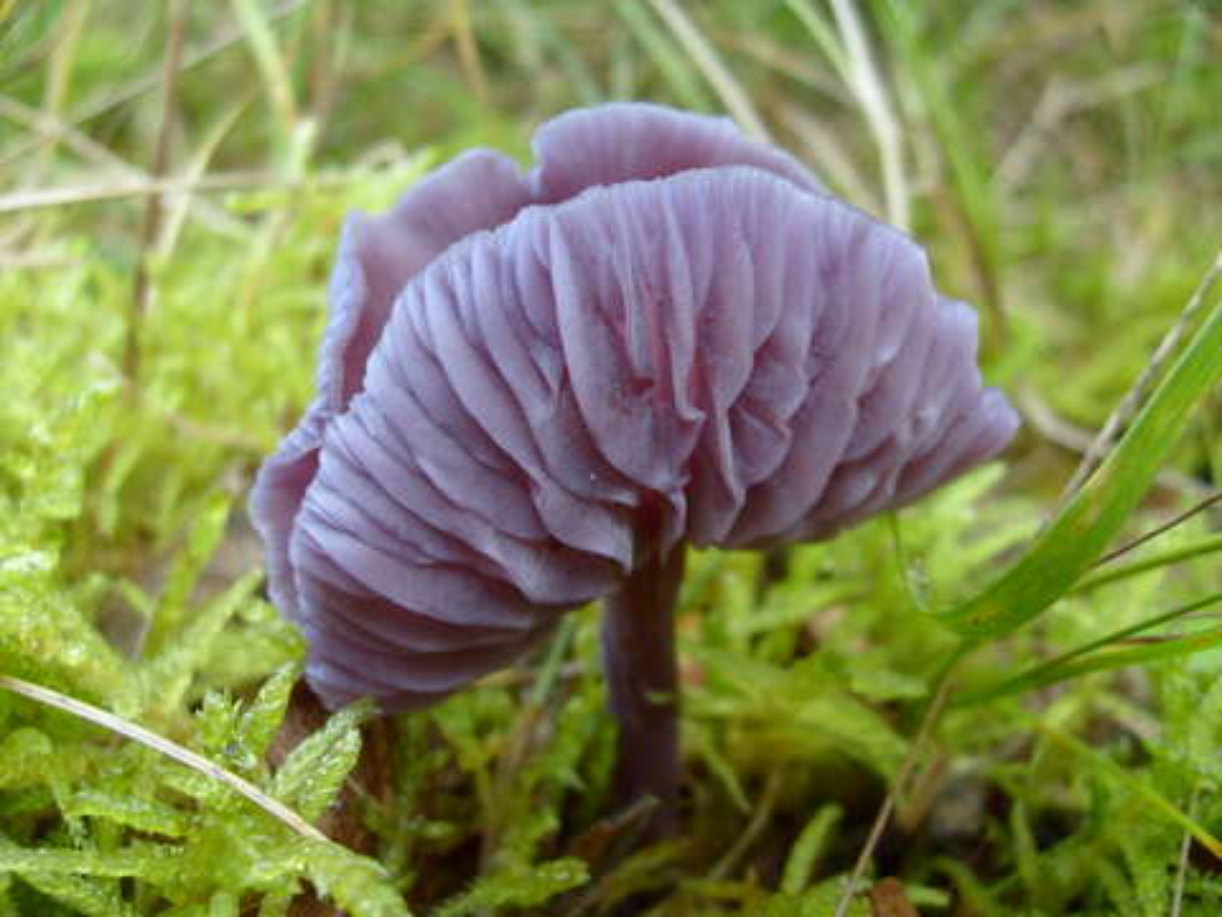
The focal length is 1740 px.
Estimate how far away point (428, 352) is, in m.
0.094
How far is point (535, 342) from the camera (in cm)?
9.4
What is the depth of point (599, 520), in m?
0.099
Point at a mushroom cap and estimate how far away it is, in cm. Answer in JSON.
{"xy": [602, 393], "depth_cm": 9.5}
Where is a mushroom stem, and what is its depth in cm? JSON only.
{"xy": [645, 689], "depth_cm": 11.7}
